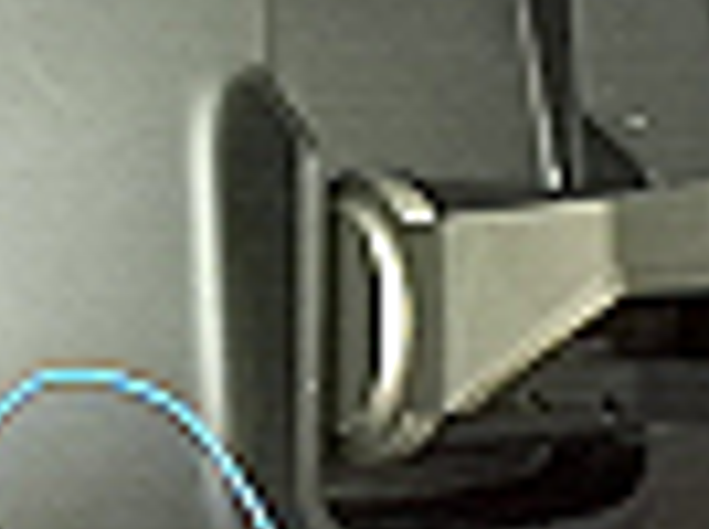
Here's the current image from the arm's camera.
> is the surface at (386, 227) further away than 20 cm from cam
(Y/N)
Y
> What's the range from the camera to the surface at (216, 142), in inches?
approximately 16.9 in
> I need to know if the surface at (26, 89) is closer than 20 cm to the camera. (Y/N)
N
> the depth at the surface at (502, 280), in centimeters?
approximately 33.1 cm
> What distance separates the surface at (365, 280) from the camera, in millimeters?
approximately 384 mm
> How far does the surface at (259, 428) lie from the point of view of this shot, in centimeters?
approximately 41.0 cm
